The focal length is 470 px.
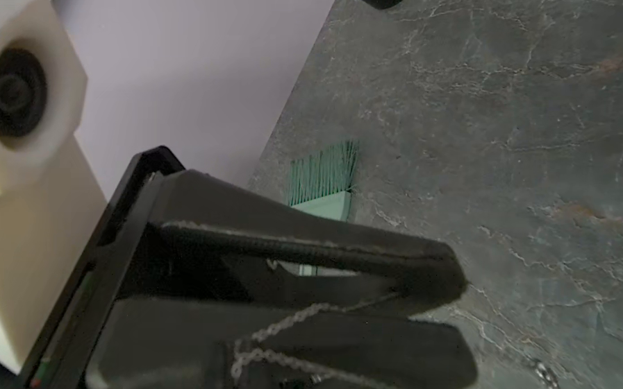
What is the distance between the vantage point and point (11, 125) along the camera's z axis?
0.263 ft

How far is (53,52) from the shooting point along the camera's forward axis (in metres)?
0.088

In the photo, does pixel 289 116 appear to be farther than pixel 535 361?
Yes

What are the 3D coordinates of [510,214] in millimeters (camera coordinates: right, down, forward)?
(145, 9, 394)

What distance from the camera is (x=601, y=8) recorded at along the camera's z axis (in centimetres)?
37.3

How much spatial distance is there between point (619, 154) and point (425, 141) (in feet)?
0.525

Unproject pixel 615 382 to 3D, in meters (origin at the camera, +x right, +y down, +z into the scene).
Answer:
(0.166, 0.094, 0.321)

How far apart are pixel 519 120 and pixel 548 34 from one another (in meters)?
0.070

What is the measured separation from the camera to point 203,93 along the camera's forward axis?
2.204 feet

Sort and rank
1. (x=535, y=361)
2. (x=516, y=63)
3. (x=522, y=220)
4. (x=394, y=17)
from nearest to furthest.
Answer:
(x=535, y=361) < (x=522, y=220) < (x=516, y=63) < (x=394, y=17)

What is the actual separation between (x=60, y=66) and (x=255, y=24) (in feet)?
1.999

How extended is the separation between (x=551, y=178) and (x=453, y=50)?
0.158 metres

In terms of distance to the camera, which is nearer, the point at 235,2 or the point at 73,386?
the point at 73,386

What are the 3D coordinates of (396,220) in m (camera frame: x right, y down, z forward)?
(0.076, 0.019, 0.479)

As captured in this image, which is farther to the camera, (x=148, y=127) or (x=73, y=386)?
(x=148, y=127)

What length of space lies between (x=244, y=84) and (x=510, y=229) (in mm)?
428

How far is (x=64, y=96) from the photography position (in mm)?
93

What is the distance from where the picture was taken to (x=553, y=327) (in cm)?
35.3

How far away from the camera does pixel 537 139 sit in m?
0.390

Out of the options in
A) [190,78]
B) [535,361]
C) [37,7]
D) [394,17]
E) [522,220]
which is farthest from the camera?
[190,78]

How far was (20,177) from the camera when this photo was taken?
8.3 centimetres

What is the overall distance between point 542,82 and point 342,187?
0.219 m

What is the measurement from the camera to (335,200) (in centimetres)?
54.3
